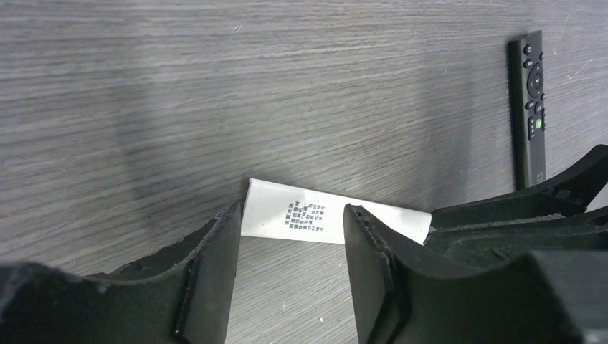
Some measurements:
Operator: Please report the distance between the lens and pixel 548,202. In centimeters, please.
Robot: 20.3 centimeters
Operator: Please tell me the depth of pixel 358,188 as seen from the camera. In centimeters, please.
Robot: 19.5 centimeters
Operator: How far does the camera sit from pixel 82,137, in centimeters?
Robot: 11.6 centimeters
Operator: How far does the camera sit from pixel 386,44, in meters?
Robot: 0.191 meters
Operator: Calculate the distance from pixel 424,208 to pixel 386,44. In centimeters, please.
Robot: 12.2 centimeters
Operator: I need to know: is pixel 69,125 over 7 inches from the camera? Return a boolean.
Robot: false
